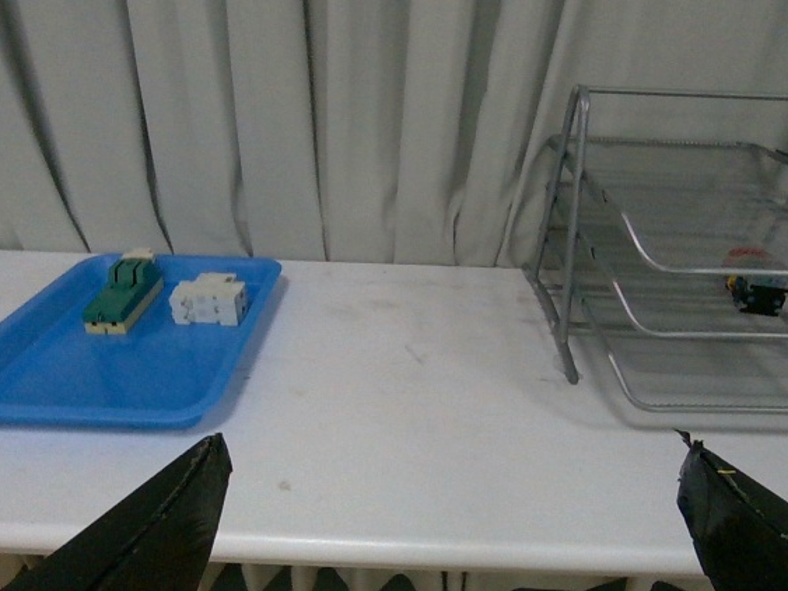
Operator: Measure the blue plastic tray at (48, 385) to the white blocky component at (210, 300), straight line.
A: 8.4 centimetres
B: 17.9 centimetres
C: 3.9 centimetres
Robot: B
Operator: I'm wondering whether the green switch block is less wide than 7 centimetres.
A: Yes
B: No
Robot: A
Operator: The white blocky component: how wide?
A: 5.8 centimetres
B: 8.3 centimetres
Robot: B
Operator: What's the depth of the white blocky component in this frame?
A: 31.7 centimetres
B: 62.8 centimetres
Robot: B
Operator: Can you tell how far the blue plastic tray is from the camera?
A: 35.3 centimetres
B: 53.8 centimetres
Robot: B
